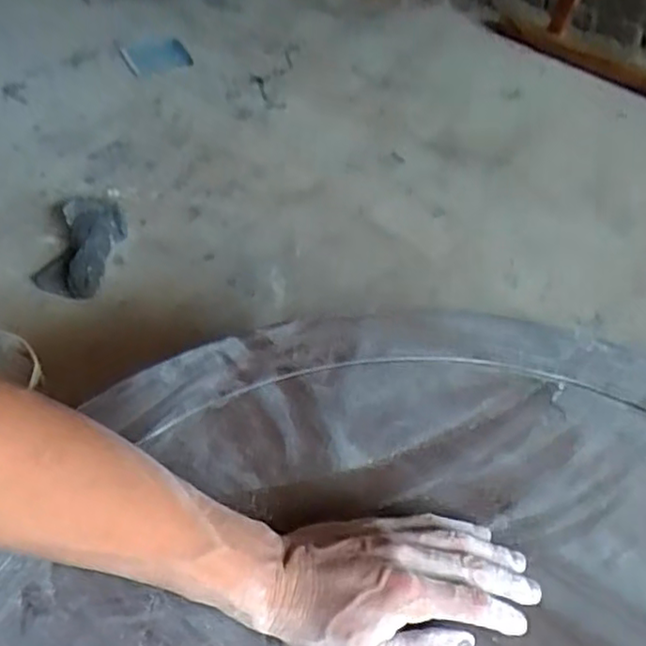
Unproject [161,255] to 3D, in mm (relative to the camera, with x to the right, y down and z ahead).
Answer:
(-238, -99, 1006)

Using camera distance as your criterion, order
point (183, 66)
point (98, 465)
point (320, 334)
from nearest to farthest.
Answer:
point (98, 465) → point (320, 334) → point (183, 66)

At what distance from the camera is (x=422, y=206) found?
110.1cm

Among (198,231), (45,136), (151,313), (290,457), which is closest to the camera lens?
(290,457)

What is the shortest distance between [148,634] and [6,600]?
0.094 m

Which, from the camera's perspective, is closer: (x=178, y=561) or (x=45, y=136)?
(x=178, y=561)

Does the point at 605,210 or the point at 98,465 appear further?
the point at 605,210

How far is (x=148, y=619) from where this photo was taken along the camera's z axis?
0.418m

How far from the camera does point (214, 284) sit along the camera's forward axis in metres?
0.967

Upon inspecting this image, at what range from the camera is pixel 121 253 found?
3.301 ft

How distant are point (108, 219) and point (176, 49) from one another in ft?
1.857

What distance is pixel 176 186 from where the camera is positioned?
1.132m

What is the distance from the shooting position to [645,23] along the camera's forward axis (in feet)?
4.561

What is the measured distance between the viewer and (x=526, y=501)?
1.575 feet

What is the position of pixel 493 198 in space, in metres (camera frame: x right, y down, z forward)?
(0.282, -0.206, 1.125)

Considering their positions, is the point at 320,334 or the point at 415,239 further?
the point at 415,239

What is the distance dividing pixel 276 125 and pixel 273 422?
2.650ft

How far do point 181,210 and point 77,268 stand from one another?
0.217 metres

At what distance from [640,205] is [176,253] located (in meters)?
0.717

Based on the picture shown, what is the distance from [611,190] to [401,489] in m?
0.757

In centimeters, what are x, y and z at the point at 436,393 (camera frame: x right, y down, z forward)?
(9.1, 5.7, 54.9)

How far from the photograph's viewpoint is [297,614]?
388 mm

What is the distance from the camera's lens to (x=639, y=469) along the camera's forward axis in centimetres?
50.3
